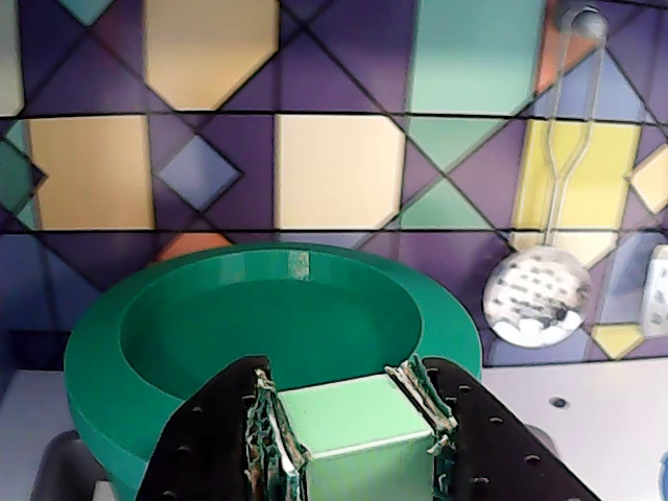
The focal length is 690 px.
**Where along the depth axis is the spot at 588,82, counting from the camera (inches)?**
12.1 in.

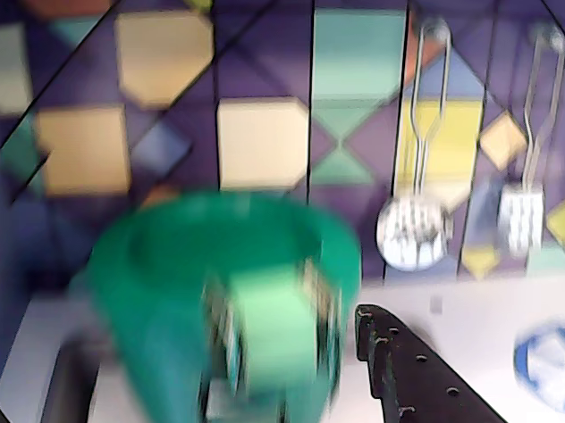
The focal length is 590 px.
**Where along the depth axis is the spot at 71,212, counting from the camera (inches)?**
14.5 in.

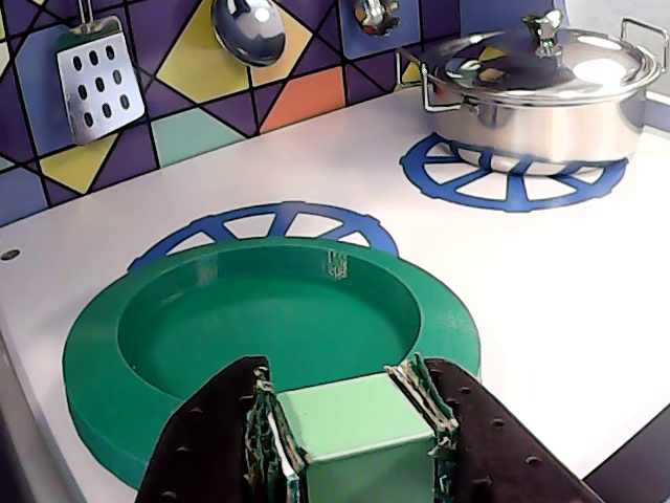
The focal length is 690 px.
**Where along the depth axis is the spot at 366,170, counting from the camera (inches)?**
14.2 in.

